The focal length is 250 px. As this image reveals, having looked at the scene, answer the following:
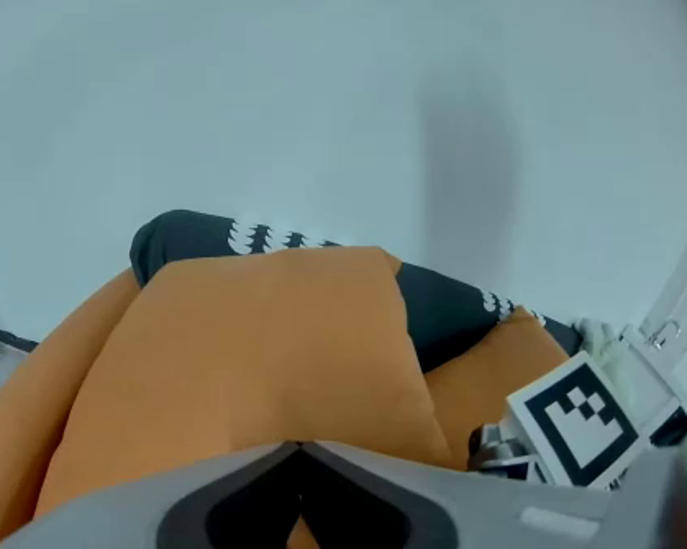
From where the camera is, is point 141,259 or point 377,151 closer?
point 141,259

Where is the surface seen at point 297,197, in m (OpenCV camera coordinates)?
(-0.086, -0.152, 0.479)

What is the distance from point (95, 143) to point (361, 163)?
53.9 centimetres

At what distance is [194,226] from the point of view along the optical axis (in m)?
0.421

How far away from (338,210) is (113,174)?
0.473m

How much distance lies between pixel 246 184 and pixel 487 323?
25.09 inches

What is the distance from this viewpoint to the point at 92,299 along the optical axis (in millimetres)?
290

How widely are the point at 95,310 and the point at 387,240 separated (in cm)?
56.7

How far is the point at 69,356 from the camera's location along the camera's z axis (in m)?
0.192

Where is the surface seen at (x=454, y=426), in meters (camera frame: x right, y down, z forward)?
(0.198, 0.246, 0.359)

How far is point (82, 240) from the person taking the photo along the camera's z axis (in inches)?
15.67

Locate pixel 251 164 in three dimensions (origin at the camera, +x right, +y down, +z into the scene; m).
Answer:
(-0.164, -0.212, 0.437)

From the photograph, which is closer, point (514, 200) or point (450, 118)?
point (450, 118)

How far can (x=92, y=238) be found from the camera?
1.326 ft

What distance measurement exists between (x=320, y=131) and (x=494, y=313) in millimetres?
579

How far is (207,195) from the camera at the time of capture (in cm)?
43.9

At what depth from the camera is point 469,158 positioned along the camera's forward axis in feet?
1.650

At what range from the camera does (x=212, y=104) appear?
378 millimetres

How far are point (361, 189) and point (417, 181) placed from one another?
0.383ft

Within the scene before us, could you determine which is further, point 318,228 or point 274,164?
point 318,228

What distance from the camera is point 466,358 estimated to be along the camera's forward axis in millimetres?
474
